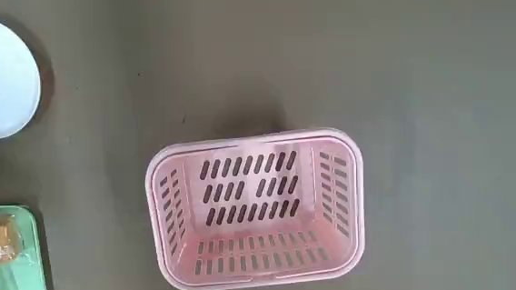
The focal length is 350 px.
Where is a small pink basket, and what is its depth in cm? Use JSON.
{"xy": [262, 210], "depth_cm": 61.2}
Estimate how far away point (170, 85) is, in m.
0.56
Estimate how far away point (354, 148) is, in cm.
44.0
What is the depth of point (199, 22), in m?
0.54
